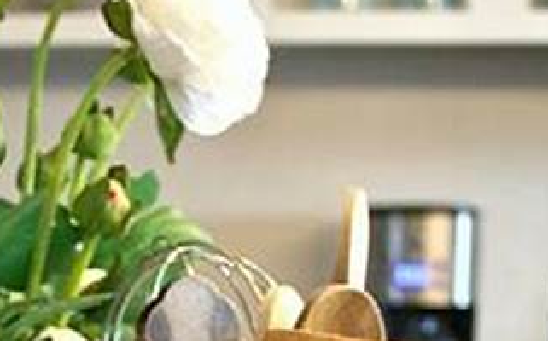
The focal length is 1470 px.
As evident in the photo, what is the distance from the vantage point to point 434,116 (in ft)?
7.51

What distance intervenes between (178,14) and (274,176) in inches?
66.7

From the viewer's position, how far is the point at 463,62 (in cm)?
228

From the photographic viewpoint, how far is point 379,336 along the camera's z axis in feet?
2.21

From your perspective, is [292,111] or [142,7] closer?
[142,7]

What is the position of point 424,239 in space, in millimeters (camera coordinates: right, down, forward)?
(213, 99, 2120)

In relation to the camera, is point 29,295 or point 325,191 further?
point 325,191

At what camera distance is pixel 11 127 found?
91.9 inches

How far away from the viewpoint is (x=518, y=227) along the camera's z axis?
229 cm

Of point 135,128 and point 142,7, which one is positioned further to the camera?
point 135,128

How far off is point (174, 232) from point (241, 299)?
0.05 metres

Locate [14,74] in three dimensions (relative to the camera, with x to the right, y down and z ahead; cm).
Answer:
(-41, -15, 232)

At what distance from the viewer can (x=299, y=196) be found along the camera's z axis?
2309 mm

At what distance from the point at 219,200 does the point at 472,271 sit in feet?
1.37

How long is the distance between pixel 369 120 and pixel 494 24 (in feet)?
1.07

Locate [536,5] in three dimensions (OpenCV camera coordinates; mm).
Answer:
(389, -244, 2256)

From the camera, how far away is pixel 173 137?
68 cm

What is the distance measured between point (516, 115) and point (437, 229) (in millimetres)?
266

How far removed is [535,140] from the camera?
89.8 inches

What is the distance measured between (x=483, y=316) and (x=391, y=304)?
0.24m

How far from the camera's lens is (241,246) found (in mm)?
2320
